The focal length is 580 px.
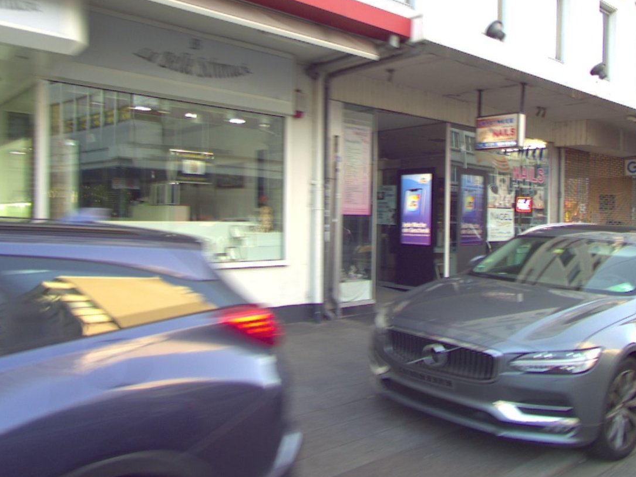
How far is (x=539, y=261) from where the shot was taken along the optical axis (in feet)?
20.1

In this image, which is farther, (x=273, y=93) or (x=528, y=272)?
(x=273, y=93)

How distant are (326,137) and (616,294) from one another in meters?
4.41

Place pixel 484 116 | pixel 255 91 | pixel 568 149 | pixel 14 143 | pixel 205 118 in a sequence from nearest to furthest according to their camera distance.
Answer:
pixel 255 91, pixel 205 118, pixel 484 116, pixel 568 149, pixel 14 143

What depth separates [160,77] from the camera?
6.16 meters

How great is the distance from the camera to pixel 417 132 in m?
11.4

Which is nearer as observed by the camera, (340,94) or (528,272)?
(528,272)

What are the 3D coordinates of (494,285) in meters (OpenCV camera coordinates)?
(1.39, 0.35, 4.63)

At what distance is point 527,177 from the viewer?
1178 cm

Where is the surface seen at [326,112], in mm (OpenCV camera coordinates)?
(113, -1630, 7804)

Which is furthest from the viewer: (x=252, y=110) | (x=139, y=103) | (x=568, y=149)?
(x=568, y=149)

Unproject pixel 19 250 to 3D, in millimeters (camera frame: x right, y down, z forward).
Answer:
(-956, 37, 1859)

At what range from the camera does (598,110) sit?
10802 millimetres

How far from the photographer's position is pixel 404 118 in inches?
387

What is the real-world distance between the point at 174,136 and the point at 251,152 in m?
2.57

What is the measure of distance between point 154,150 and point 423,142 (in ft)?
19.0

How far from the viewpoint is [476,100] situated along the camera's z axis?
989 cm

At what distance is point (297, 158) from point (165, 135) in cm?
415

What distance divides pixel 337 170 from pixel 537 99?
4.29 m

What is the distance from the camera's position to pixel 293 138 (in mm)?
7632

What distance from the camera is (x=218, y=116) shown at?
25.1ft

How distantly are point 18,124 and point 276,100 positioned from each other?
738 cm

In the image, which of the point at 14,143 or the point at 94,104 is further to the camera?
the point at 14,143
